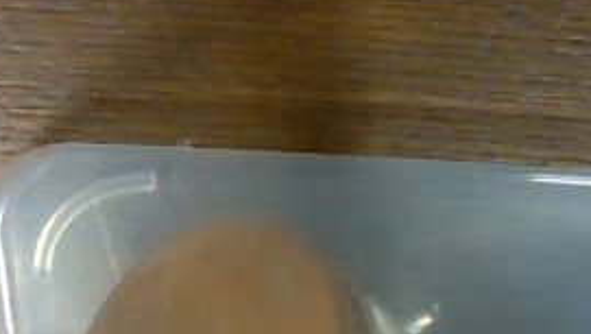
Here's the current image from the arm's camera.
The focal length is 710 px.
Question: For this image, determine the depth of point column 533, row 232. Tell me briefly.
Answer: It's 12.2 centimetres away.

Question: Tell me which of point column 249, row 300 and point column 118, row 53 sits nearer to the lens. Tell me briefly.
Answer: Point column 249, row 300, by the look of it.

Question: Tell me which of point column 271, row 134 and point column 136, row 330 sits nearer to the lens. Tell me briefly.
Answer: That would be point column 136, row 330.

